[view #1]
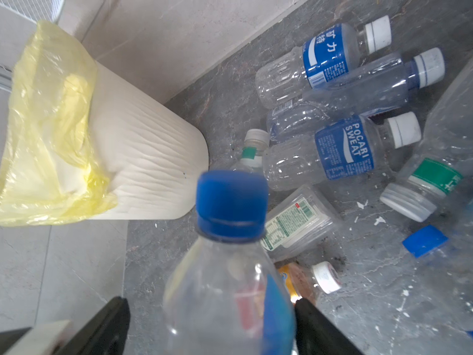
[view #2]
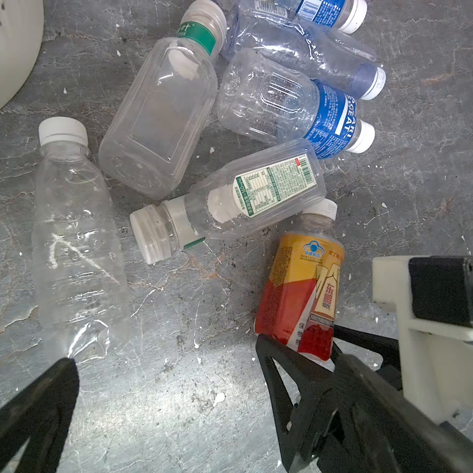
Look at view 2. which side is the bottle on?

left

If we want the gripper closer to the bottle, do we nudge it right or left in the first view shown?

right

